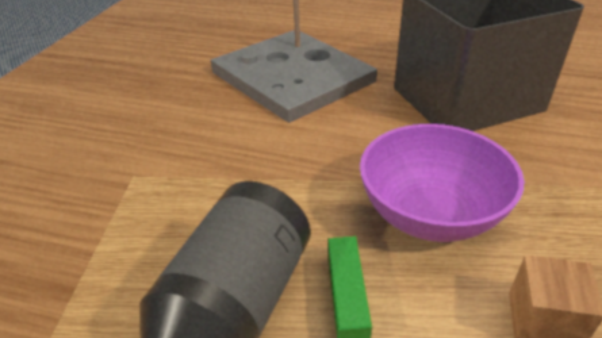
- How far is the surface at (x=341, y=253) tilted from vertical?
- ~90 deg
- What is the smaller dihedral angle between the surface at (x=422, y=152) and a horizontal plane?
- ~60 deg
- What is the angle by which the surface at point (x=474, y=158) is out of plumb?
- ~26 deg
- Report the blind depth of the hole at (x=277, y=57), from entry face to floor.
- ~0.007 m
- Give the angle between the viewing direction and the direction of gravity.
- ~52 deg
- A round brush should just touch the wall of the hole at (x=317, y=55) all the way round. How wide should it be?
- ~0.028 m
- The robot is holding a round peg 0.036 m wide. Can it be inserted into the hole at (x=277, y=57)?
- no
